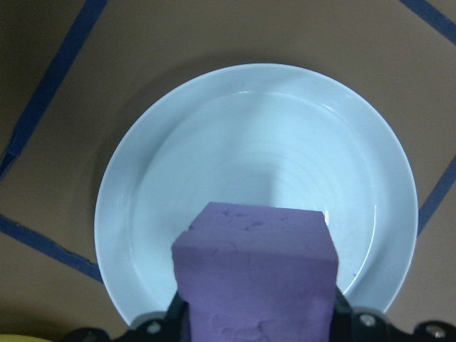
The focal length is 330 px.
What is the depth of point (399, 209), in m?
0.208
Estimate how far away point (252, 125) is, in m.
0.198
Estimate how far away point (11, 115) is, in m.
0.188
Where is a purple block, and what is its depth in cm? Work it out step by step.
Position in the image: (255, 267)
Endpoints: (174, 272), (336, 272)
Size in the image = 336 − 174 = 162 px
Physical size ≈ 5.7 cm
Depth = focal length × physical size / size in the image = 330 × 5.7 / 162 = 11.6 cm
